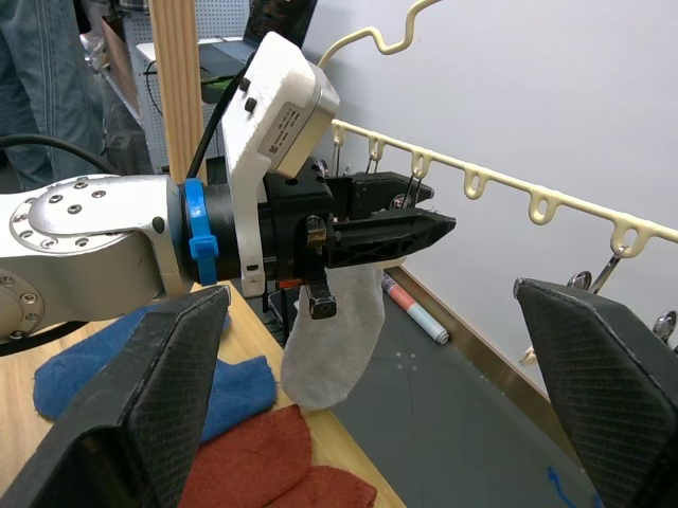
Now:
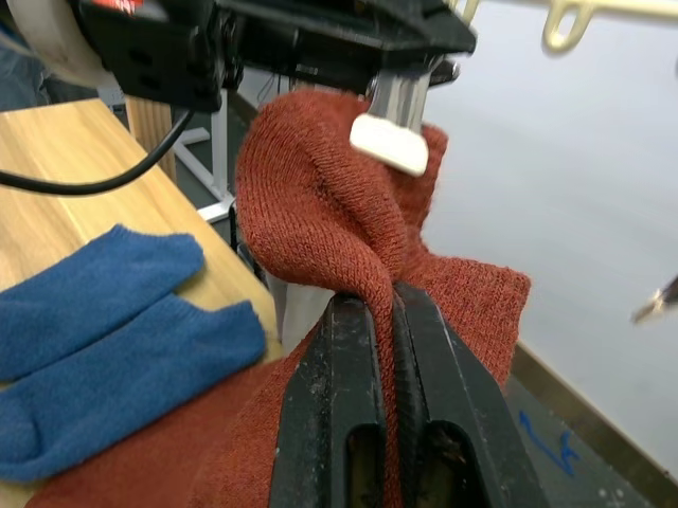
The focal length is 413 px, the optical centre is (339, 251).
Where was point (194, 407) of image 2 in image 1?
[214, 446]
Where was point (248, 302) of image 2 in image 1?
[263, 357]
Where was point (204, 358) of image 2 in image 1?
[225, 404]
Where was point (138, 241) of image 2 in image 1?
hidden
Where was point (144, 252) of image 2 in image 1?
hidden
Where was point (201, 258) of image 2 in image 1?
[227, 318]
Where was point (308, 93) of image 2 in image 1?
moved
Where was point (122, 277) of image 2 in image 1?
hidden
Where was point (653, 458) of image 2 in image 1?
out of view
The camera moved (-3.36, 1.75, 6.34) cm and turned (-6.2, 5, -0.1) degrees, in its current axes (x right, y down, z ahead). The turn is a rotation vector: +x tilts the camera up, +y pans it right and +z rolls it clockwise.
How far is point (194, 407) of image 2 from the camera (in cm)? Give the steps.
Match in image 1: (214, 446)
Lens distortion: small
Without the rotation = (214, 446) rotated by (6.2, -5, 0.1) degrees = (180, 398)
Shift in x = 180 - 194 = -14 px
Pixels from centre = 180 - 339 = -159 px
Depth = (focal length · move right - pixels from centre · move ahead) / shift = (413 · (-3.36) - (-159) · 6.34) / (-14) = (-1387.68 - (-1008.06)) / (-14) = -379.62 / (-14) = 27.1 cm
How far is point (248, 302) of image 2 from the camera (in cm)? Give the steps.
Match in image 1: (263, 357)
Lens distortion: small
Without the rotation = (263, 357) rotated by (6.2, -5, 0.1) degrees = (227, 312)
Shift in x = 227 - 248 = -21 px
Pixels from centre = 227 - 339 = -112 px
Depth = (focal length · move right - pixels from centre · move ahead) / shift = (413 · (-3.36) - (-112) · 6.34) / (-21) = (-1387.68 - (-710.08)) / (-21) = -677.6 / (-21) = 32.3 cm
